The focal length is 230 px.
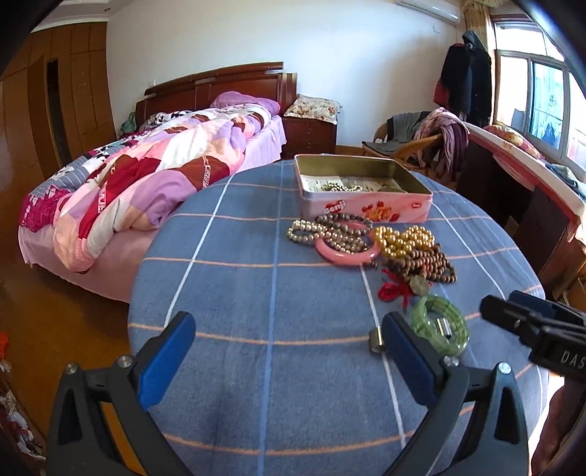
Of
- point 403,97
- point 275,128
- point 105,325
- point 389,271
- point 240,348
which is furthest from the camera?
point 403,97

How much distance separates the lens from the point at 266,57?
5.680 feet

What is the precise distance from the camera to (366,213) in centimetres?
28.1

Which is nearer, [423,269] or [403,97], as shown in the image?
[423,269]

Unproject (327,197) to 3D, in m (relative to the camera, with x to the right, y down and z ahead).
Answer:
(0.051, -0.063, 0.264)

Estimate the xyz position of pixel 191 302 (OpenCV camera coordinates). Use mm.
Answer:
(-86, 48, 188)

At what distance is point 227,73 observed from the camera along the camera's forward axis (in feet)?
5.84

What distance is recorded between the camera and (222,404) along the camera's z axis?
120 millimetres

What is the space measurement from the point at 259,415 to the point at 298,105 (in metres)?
2.28

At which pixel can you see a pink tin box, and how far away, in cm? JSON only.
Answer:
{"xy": [366, 209], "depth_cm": 27.7}

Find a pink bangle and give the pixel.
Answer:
(346, 255)

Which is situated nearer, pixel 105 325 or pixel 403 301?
pixel 403 301

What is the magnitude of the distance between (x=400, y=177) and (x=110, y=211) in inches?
28.96

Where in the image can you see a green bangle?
(441, 324)

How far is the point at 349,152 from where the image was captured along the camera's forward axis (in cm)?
226.5

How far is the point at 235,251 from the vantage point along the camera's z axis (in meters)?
0.25

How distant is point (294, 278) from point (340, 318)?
2.43 inches

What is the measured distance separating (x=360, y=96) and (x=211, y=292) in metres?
2.54

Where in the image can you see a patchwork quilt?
[154,172]

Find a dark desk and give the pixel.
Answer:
[513,190]

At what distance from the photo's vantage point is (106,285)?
666mm

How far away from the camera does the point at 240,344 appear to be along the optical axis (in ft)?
0.53

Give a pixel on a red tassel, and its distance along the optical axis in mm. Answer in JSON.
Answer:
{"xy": [394, 291], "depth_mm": 198}
